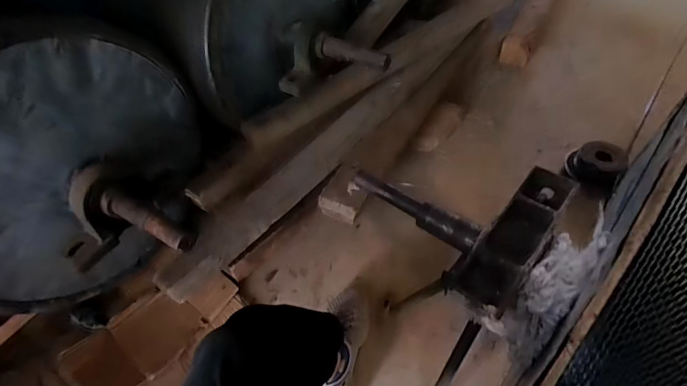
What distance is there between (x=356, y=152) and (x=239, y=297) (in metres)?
0.48

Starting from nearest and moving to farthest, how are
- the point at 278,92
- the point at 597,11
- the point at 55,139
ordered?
the point at 55,139 < the point at 278,92 < the point at 597,11

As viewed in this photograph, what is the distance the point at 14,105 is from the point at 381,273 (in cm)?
79.6

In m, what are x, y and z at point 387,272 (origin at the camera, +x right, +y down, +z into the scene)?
(0.108, 0.197, 0.990)

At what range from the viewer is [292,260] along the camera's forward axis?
1043 mm

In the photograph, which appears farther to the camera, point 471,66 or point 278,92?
point 471,66

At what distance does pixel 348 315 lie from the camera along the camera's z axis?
33.63 inches

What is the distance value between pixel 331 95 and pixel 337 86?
0.102 feet

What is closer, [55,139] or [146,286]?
[55,139]

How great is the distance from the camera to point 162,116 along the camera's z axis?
3.018 feet

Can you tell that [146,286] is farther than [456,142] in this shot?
No

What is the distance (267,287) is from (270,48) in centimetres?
60.8

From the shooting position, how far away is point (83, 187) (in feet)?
2.35

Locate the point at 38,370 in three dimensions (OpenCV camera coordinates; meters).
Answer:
(-0.764, 0.445, 1.000)

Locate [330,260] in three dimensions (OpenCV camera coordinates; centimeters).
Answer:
(-3.5, 17.7, 104.8)

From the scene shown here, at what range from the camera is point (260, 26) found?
989 millimetres

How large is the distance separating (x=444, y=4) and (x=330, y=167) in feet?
3.21

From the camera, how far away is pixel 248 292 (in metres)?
0.99

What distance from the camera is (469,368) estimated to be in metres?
0.85

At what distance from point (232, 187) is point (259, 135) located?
154mm

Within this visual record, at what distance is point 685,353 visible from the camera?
22.8cm

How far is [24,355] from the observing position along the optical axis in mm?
990

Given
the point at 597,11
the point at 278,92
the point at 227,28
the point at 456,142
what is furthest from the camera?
the point at 597,11
